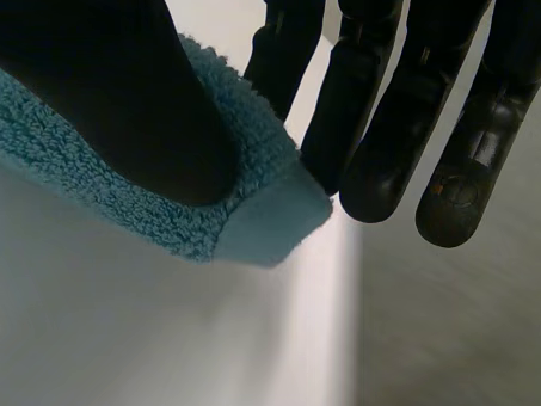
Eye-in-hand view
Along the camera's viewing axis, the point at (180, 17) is 32.9 cm out.
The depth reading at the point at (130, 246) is 17.7 cm.
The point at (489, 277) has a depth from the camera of 66.8 cm.
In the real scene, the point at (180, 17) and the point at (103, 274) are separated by 22.3 cm, point to point.
